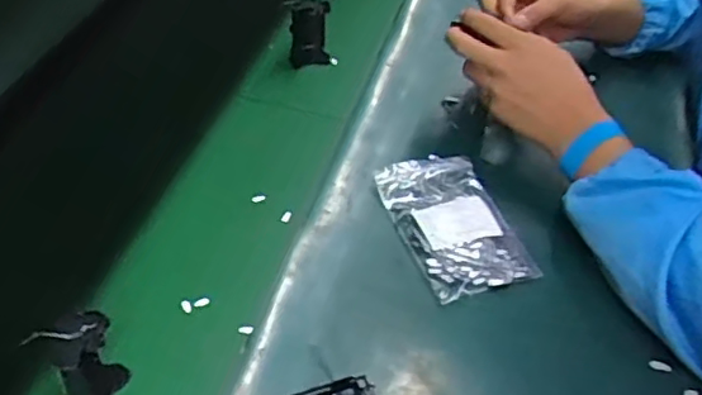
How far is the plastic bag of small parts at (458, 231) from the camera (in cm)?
63.3
